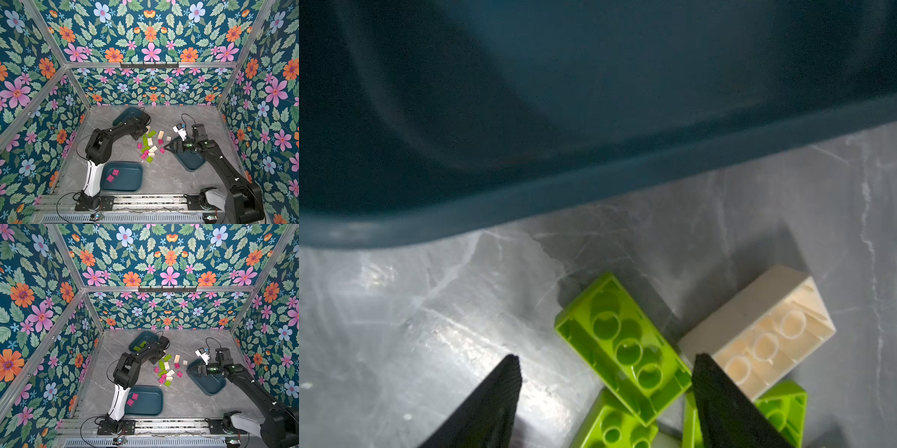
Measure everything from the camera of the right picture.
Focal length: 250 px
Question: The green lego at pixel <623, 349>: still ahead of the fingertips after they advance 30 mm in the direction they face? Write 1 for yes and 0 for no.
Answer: 0

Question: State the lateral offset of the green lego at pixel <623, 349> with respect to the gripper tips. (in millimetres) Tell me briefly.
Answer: Around 7 mm right.

